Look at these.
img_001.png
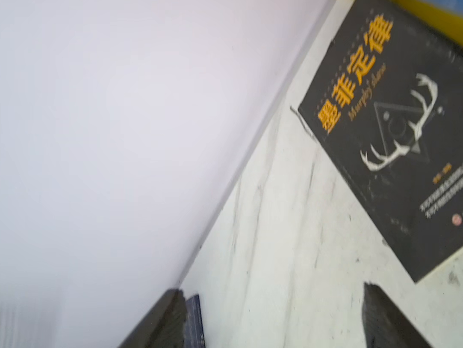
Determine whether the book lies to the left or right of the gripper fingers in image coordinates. right
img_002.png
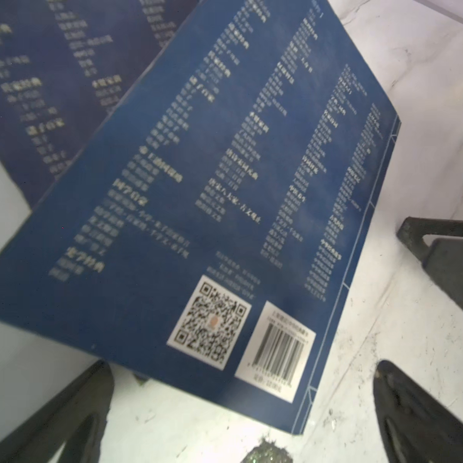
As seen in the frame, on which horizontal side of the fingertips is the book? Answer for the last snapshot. left
